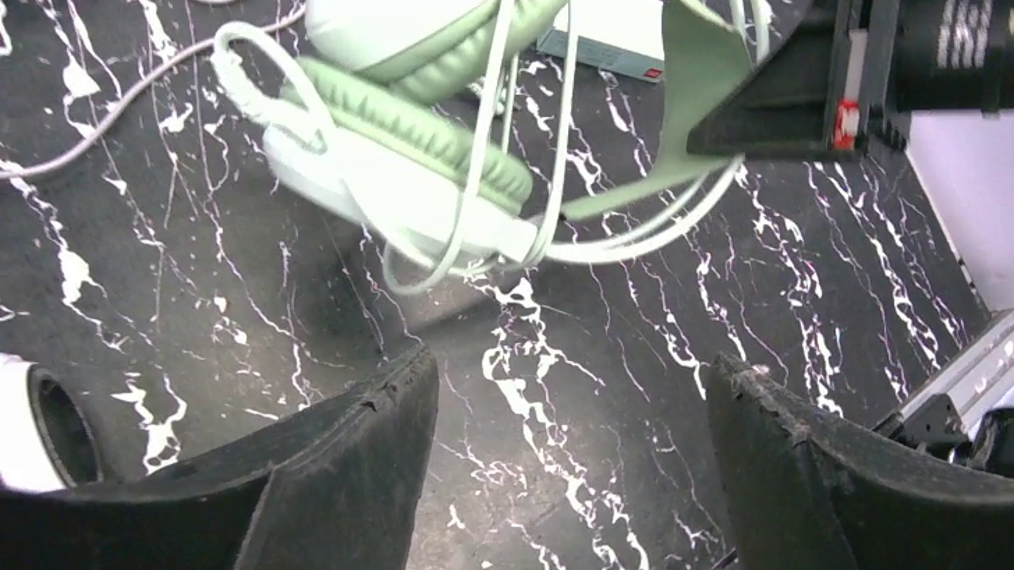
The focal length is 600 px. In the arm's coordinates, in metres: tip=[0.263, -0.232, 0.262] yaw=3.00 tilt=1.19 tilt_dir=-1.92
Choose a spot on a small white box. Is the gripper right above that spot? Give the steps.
Small white box: at (621, 46)
Where the gripper would land: (383, 413)
Error right in the image: about 0.150 m
Error up in the image: about 0.283 m
Image right, in the arm's axes = (cos(yaw), sin(yaw)) = (cos(3.00), sin(3.00)) = (-0.990, 0.141)
Image up, in the arm's axes = (-sin(yaw), cos(yaw)) = (-0.141, -0.990)
Move = error right * image right + error up * image up = 0.150 * (-0.990, 0.141) + 0.283 * (-0.141, -0.990) = (-0.188, -0.259) m
New position = tip + move = (0.263, -0.232) + (-0.188, -0.259) = (0.075, -0.491) m
Length of the move = sqrt((-0.188)^2 + (-0.259)^2) = 0.320 m
Lined up (within 0.02 m)? 0.320 >= 0.02, so no
